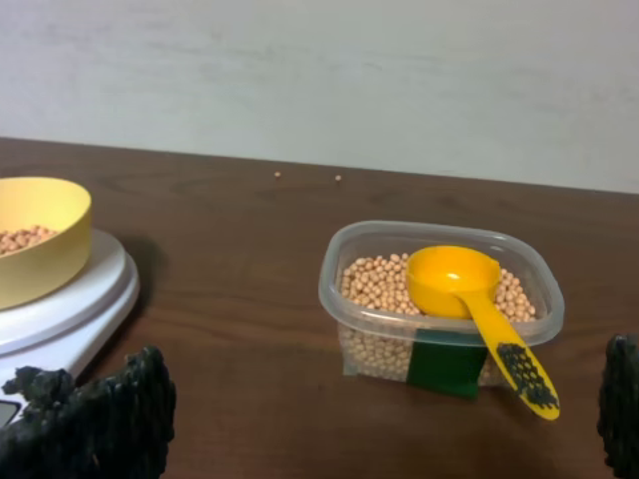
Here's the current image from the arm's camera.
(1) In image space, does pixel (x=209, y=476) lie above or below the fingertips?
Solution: In the frame, pixel (x=209, y=476) is below the fingertips.
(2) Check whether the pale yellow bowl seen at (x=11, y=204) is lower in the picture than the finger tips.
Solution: No.
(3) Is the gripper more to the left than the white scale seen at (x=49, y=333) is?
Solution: no
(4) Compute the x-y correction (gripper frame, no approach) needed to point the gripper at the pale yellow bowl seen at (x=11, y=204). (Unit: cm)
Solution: You'd move 28.1 centimeters to the left and 4.1 centimeters down.
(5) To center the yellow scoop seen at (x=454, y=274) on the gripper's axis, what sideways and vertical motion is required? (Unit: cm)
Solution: To line the gripper up with the yellow scoop seen at (x=454, y=274) in its own frame, it should move 5.4 centimeters to the right and 8.3 centimeters down.
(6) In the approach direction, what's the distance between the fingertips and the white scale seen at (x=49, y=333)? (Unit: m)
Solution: 0.150 meters.
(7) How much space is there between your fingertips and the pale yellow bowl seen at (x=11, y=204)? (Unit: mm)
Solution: Approximately 367 millimeters.
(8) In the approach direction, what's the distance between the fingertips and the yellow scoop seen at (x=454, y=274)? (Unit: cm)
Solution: Still 20.1 centimeters.
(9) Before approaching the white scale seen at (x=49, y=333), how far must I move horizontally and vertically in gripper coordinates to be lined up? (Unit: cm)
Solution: Aligning the claw with the white scale seen at (x=49, y=333) in the tool frame takes 21.1 centimeters to the left and 9.8 centimeters down.
